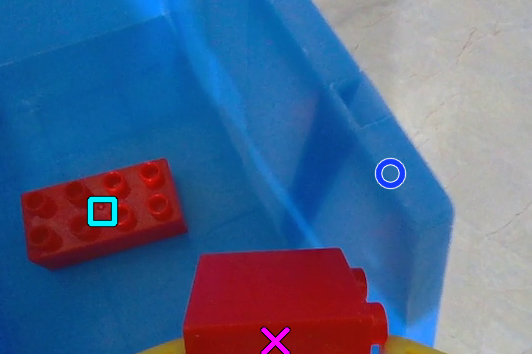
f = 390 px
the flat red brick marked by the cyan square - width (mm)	36
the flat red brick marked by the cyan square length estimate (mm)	63
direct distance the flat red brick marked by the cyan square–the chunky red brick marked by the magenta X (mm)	121
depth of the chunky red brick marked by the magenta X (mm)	77
